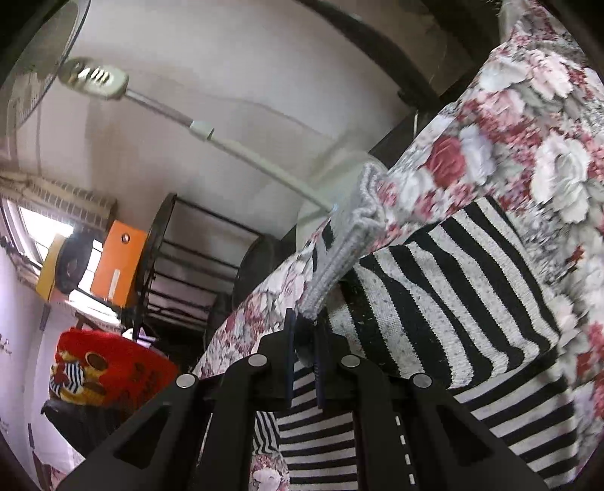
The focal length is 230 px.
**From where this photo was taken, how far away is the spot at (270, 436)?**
354 mm

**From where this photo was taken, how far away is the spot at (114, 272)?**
476 mm

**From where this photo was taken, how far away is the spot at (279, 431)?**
337 mm

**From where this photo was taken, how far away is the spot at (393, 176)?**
297 mm

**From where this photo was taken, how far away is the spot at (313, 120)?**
616 mm

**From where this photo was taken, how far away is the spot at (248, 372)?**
70 mm

